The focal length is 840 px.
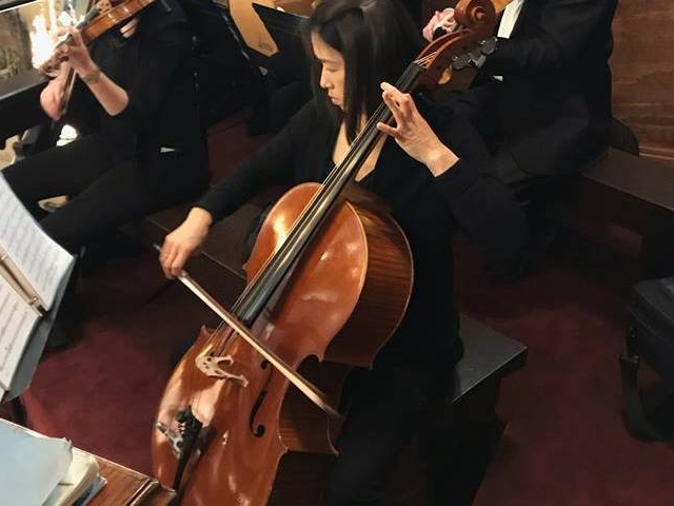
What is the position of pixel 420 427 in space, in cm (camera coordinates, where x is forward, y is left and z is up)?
(152, -15, -32)

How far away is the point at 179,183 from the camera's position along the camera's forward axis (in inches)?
83.2

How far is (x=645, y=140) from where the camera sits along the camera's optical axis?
2.69 metres

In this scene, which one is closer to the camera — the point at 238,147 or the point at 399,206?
the point at 399,206

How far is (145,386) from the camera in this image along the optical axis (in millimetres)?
2065

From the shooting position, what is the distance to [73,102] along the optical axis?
7.05 feet

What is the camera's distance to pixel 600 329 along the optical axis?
212 centimetres

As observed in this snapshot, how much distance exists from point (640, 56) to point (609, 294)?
2.64 ft

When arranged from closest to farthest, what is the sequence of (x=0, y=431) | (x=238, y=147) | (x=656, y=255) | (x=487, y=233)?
(x=0, y=431), (x=487, y=233), (x=656, y=255), (x=238, y=147)

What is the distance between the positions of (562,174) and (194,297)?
3.47 ft

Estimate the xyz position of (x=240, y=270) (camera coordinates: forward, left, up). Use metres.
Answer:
(1.87, 0.21, -0.04)

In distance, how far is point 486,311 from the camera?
7.23 ft

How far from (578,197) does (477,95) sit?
1.26ft

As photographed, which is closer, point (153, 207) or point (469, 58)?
point (469, 58)

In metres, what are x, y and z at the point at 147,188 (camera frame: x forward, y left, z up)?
(2.09, 0.47, 0.16)

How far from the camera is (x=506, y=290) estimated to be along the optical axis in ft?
7.48

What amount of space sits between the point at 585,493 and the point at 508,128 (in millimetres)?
894

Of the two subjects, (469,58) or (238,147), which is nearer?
(469,58)

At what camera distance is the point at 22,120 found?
2306 millimetres

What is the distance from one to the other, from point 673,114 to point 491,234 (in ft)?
5.00

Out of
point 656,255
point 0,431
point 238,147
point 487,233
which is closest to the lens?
point 0,431

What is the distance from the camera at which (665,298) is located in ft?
5.55

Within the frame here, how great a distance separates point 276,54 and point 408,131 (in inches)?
55.7
